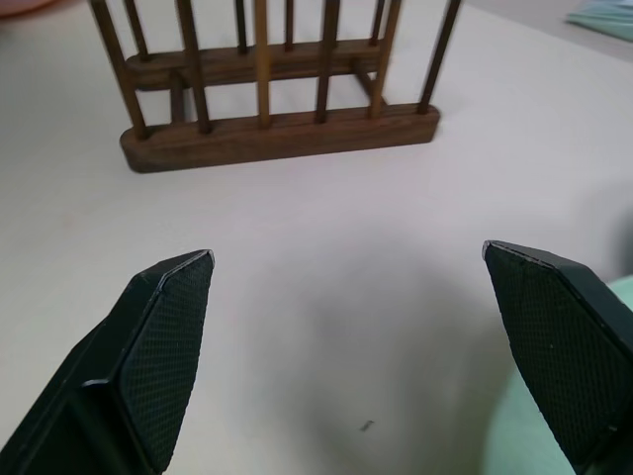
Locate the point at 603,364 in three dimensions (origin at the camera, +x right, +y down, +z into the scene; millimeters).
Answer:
(47, 20, 62)

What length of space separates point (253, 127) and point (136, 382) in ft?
0.669

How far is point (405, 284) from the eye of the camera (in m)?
0.187

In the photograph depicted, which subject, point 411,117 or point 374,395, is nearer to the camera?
point 374,395

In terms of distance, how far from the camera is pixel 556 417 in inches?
2.86

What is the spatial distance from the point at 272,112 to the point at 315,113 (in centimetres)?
4.8

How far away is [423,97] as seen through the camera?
25.2 centimetres

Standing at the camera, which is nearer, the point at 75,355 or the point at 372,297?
the point at 75,355

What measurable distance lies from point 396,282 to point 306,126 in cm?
11.9

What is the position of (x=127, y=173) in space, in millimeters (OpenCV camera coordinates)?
(-113, -39, 239)

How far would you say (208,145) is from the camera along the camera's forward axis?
0.236 metres

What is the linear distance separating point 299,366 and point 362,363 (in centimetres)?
2.6

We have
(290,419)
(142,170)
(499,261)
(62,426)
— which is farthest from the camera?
(142,170)

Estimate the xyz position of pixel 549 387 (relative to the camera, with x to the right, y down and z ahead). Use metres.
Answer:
(0.046, 0.029, 0.075)

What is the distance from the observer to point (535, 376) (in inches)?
3.12

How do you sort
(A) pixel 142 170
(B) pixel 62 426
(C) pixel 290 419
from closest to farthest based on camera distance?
(B) pixel 62 426
(C) pixel 290 419
(A) pixel 142 170

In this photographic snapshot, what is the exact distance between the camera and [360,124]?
253 millimetres

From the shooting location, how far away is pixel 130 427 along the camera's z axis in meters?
0.060

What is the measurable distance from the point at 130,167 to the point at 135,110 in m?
0.038

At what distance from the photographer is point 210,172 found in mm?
242

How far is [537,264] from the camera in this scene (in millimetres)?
79

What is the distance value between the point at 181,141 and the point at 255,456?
0.572ft

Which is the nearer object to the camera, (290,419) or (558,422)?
(558,422)
